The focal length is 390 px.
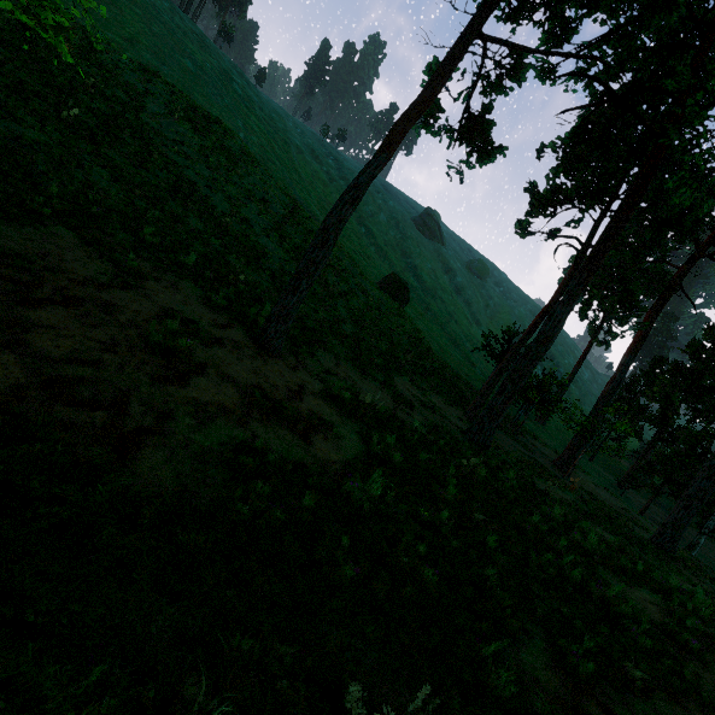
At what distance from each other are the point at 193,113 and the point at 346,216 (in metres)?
25.6

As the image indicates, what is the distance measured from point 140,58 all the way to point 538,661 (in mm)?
41642

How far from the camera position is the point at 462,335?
66.1m

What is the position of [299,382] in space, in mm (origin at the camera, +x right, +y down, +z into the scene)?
(-1431, 644, 9455)

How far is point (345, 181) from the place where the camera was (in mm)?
78800

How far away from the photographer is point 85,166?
12984 millimetres

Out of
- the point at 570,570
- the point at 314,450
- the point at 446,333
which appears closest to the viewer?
the point at 314,450

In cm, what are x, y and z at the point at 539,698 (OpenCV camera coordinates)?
(173, 326, 367)

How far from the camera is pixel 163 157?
63.1 feet

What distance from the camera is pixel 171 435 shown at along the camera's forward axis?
4.22 meters

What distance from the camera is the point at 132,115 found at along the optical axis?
20361mm

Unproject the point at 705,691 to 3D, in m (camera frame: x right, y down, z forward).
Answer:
(5.21, 5.01, 5.83)

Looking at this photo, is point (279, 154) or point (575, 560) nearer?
point (575, 560)

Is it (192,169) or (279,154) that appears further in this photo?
(279,154)

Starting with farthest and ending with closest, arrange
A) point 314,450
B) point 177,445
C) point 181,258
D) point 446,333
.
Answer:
1. point 446,333
2. point 181,258
3. point 314,450
4. point 177,445

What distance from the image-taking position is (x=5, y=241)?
628 cm

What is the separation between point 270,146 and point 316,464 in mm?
53139

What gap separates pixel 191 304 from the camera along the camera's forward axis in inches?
383

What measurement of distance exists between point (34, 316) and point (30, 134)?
36.7 feet

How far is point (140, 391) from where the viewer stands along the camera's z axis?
15.3 feet

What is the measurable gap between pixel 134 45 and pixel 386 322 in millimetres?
30355

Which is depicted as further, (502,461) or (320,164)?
(320,164)

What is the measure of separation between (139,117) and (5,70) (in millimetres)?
7630
